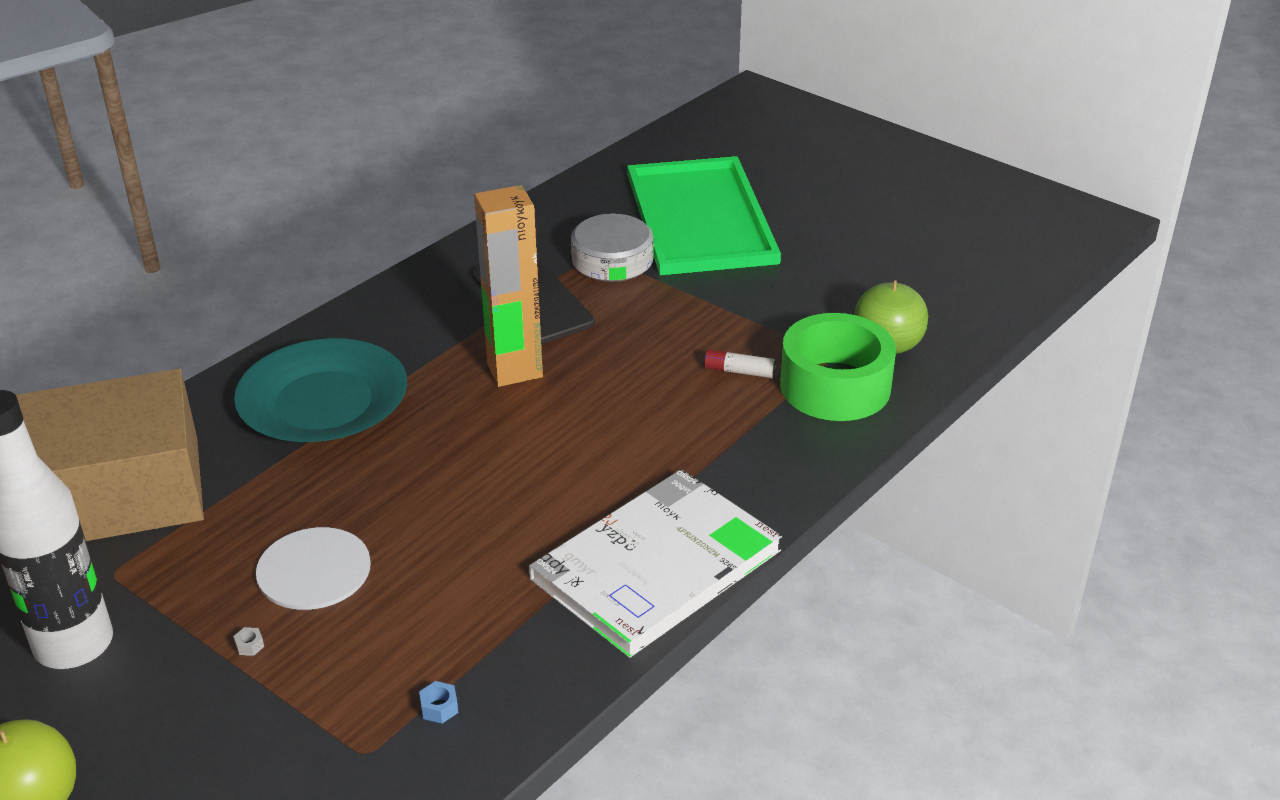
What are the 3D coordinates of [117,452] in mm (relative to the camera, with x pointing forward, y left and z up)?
(1228, 421, -42)

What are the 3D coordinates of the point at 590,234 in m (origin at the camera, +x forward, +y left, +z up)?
(1.570, 0.051, 0.171)

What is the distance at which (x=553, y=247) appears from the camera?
1.62m

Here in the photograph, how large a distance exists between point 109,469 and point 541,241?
56.3cm

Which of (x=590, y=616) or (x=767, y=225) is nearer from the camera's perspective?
(x=590, y=616)

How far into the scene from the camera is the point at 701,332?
1.49 m

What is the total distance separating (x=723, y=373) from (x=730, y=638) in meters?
0.71

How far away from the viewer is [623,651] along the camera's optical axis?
3.808 feet

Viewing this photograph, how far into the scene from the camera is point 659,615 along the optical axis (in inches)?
46.03

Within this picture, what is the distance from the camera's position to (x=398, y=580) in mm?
1223

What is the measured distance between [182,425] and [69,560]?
0.18 meters

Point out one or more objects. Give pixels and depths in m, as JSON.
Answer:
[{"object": "box", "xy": [509, 284], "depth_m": 1.360}]

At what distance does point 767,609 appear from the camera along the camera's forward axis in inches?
82.85

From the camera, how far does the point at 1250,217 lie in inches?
115.04

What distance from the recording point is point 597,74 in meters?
3.41

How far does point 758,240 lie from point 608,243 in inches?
6.76

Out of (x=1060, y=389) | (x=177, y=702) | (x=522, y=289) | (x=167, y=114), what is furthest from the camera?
(x=167, y=114)

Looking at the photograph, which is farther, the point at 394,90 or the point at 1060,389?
the point at 394,90
